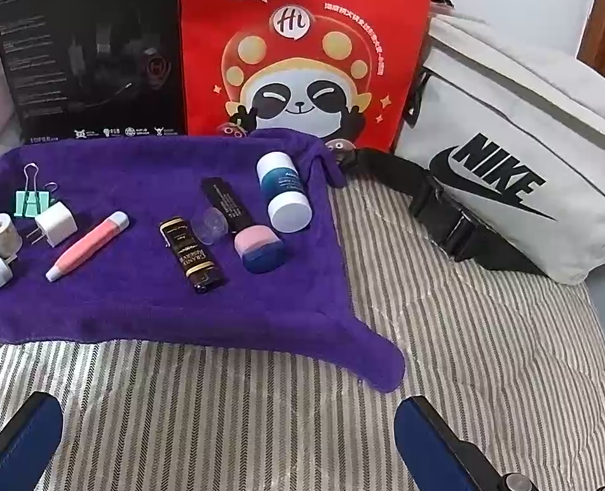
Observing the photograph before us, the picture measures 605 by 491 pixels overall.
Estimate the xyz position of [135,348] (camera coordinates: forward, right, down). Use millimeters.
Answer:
(252, -117, 73)

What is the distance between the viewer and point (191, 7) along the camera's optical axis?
11.75 inches

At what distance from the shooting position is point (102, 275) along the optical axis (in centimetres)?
28.3

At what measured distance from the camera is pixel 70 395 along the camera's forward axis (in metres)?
0.22

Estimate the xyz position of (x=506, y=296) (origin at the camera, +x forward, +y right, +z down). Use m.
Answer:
(0.342, 0.201, 0.044)

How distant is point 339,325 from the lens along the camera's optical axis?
250 millimetres

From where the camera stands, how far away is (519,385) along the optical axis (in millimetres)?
278

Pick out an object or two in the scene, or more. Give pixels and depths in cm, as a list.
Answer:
- white Nike pouch (533, 158): 32.2 cm
- red panda bag (304, 25): 32.2 cm
- purple towel (107, 317): 22.8 cm
- blue-and-white bottle (283, 191): 32.8 cm
- pink-and-blue cap (260, 248): 29.8 cm
- dark gold-lettered tube (193, 255): 29.8 cm

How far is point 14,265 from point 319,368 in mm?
273

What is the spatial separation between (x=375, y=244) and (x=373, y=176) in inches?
4.10

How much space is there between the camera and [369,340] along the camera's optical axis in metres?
0.25

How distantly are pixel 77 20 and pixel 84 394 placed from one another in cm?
34.8

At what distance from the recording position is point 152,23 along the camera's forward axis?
31.6 centimetres

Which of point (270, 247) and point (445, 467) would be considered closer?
point (445, 467)

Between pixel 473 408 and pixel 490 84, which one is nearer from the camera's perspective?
pixel 473 408

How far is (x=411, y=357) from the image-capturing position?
0.28m

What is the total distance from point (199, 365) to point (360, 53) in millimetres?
310
